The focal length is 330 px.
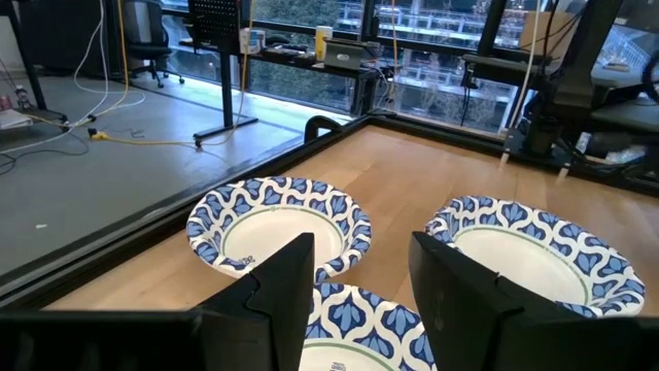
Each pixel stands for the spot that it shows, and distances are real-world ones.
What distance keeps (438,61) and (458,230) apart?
2.992 meters

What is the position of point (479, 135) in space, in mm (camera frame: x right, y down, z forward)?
(333, -122, 753)

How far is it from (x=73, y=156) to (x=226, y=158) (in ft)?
3.831

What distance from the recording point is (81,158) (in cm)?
259.0

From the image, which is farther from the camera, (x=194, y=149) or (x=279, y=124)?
(x=279, y=124)

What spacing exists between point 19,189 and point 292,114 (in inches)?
93.41

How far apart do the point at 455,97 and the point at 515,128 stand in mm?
2481

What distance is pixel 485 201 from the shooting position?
1.294ft

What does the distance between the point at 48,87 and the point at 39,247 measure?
3.476m

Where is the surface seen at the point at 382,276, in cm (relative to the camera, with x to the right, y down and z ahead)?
(5.2, 9.0, 34.4)

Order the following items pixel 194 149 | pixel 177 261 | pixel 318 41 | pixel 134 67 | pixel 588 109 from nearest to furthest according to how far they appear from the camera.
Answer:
pixel 177 261, pixel 588 109, pixel 318 41, pixel 194 149, pixel 134 67

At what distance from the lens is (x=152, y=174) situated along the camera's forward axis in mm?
2463

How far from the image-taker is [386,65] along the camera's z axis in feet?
7.185

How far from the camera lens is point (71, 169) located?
241.5 cm

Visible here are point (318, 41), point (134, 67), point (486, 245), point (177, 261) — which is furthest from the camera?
point (134, 67)

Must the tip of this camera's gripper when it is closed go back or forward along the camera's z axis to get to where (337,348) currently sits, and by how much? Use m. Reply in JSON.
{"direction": "forward", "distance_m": 0.147}

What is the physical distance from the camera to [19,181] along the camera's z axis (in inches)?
87.13

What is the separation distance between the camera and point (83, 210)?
6.549ft

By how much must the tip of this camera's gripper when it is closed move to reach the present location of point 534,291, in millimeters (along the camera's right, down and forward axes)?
(184, 79, 208)

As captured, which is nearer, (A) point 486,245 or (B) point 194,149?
(A) point 486,245

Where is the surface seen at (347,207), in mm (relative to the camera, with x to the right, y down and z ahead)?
(17, 21, 383)

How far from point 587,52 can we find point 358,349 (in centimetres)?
63.3

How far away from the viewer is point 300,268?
3.08 inches

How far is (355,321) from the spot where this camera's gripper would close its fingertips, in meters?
0.168

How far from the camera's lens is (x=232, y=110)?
3.280m

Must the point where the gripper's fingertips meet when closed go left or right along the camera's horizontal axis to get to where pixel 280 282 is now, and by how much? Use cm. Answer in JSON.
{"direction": "left", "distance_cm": 2.1}

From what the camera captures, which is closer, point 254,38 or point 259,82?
point 254,38
